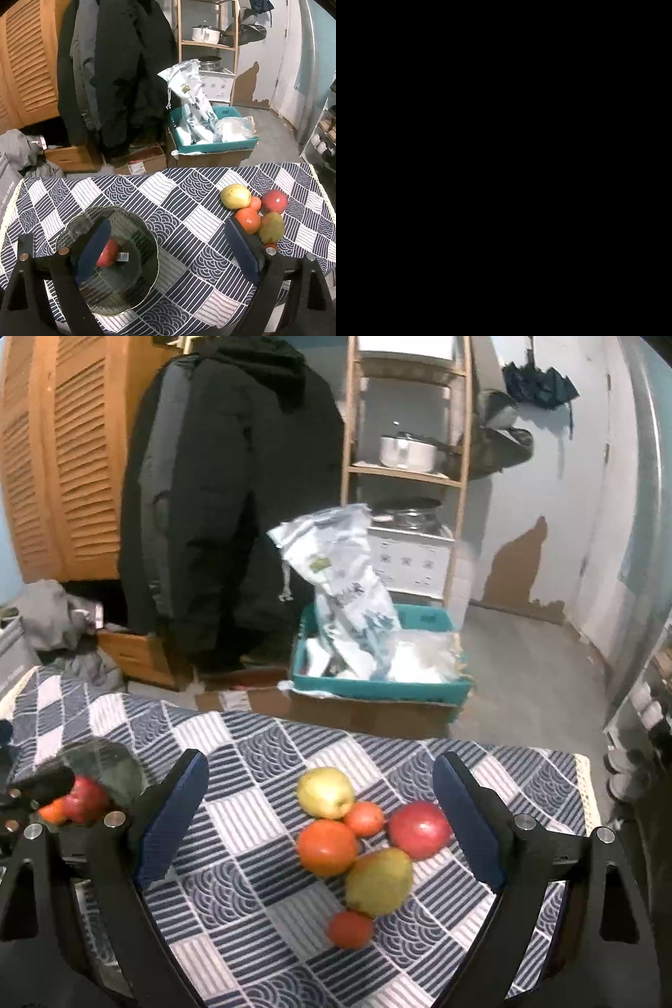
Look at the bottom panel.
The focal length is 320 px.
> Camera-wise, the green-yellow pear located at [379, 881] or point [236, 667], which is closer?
the green-yellow pear located at [379, 881]
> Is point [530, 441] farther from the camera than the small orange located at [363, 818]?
yes
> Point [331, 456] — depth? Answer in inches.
about 26 in
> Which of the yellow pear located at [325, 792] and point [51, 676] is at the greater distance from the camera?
point [51, 676]
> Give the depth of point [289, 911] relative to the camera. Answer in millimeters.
about 272 mm
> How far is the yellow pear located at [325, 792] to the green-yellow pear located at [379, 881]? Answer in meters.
about 0.11 m
